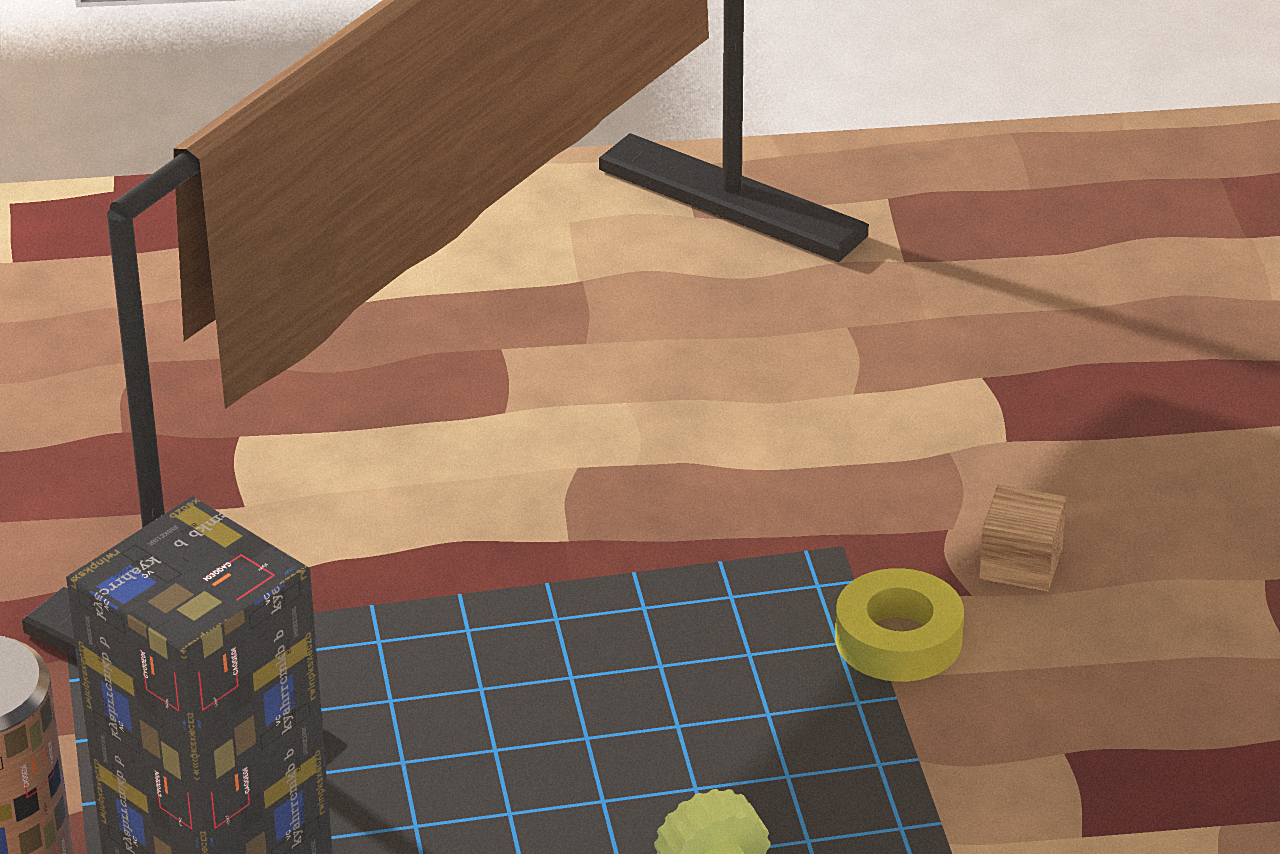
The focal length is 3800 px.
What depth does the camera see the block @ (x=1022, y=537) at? 1.84 m
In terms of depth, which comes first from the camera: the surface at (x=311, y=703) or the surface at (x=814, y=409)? the surface at (x=311, y=703)
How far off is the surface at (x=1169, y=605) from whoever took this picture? 1.84 m
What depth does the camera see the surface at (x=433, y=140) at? 1.81 m
